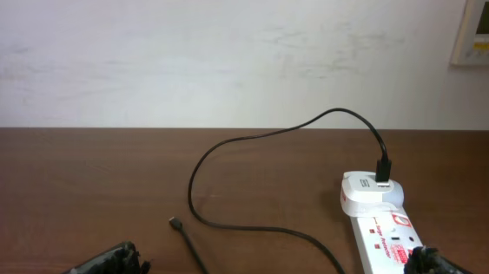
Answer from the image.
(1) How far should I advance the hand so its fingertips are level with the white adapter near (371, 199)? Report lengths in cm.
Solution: 19.7
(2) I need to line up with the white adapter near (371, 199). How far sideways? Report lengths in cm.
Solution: right by 10.7
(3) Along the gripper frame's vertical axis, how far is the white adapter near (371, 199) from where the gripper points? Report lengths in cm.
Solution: down by 10.7
